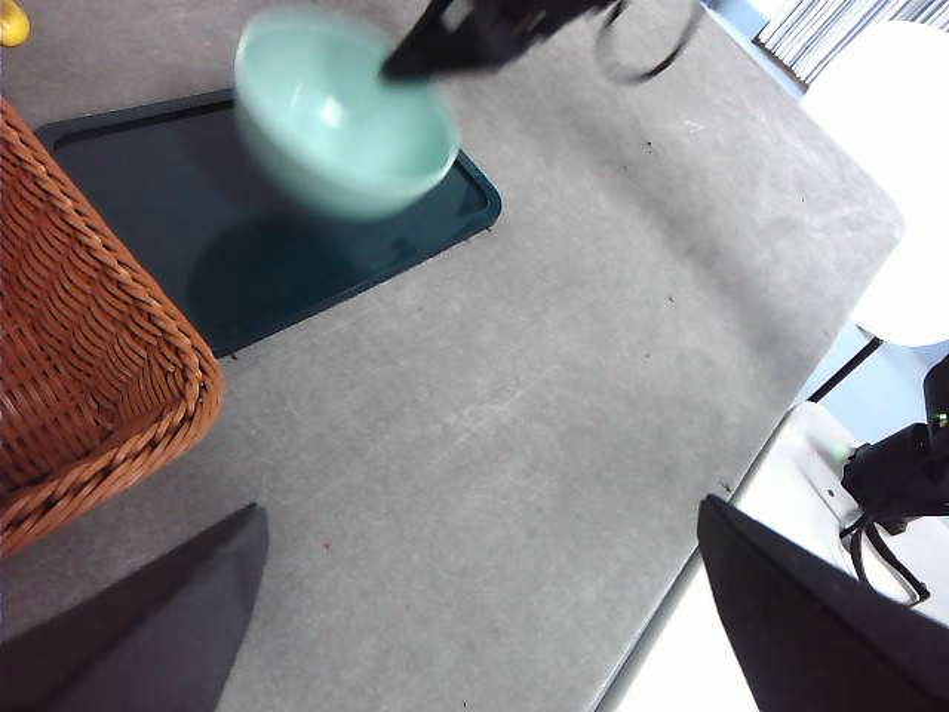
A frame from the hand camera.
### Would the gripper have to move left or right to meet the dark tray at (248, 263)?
left

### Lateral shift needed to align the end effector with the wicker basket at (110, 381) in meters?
0.165 m to the left

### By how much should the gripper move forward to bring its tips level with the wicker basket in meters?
~0.169 m

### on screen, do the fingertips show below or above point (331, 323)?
below

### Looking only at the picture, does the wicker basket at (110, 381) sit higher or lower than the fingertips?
higher

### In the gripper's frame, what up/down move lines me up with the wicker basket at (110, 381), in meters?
0.043 m down

